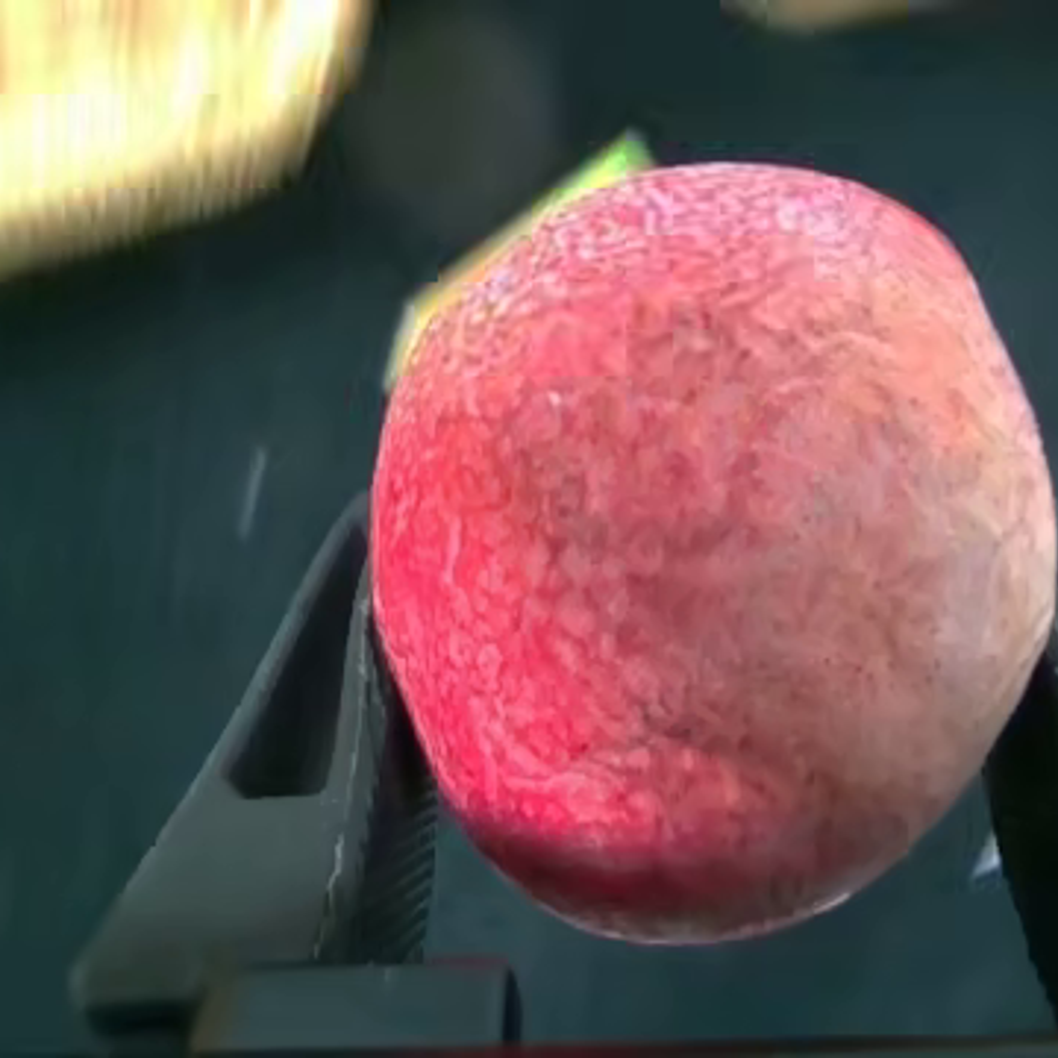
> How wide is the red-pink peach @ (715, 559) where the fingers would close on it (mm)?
54 millimeters or so.
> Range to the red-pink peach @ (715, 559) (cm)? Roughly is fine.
Around 6 centimeters.
